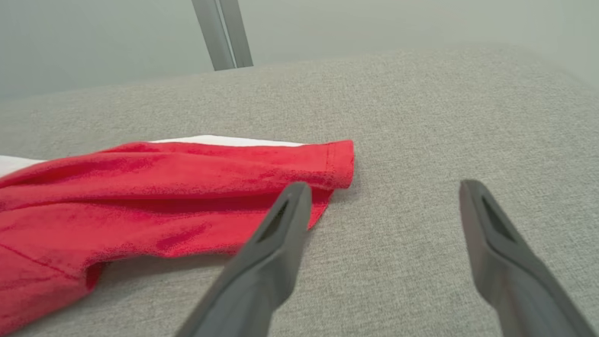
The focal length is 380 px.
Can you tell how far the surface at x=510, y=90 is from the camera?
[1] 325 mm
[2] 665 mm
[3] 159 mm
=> [1]
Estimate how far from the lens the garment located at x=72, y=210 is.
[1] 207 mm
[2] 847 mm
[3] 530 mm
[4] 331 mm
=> [1]
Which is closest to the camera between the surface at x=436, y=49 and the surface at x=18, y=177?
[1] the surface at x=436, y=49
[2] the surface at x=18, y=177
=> [2]
